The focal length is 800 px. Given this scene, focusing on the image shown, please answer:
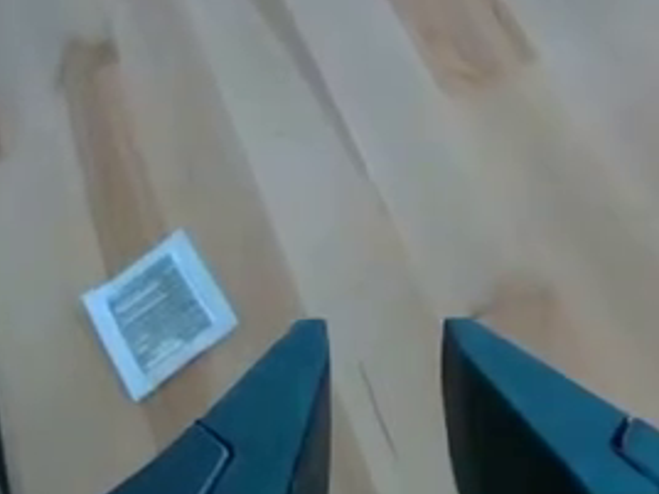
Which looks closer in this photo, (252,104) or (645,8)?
(645,8)

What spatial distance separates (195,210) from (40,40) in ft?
0.517

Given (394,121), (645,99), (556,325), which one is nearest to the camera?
(556,325)

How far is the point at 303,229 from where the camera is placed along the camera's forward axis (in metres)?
0.334

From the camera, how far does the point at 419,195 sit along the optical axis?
32.5 centimetres

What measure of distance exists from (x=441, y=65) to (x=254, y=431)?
0.977ft

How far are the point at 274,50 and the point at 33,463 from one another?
0.212 meters

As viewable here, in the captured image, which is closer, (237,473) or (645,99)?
(237,473)

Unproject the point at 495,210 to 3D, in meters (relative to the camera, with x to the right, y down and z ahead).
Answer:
(0.065, -0.015, 0.313)

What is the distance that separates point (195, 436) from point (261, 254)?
264mm

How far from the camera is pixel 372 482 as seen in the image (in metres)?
0.284

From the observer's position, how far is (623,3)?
336 mm

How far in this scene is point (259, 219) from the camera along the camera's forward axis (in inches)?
13.49

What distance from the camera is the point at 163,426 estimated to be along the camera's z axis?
31.5 centimetres

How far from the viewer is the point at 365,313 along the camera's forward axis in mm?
311

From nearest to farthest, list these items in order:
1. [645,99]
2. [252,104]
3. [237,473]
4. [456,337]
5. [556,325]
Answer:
[237,473], [456,337], [556,325], [645,99], [252,104]

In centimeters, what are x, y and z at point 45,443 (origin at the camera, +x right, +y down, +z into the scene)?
(-11.6, 8.0, 32.7)

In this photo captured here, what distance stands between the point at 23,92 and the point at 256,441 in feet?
1.287

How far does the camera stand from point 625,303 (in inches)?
11.19

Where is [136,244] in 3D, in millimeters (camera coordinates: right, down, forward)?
(-86, -1, 356)

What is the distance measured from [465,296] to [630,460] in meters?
0.235

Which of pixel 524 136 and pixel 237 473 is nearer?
pixel 237 473

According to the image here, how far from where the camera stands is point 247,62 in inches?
15.03
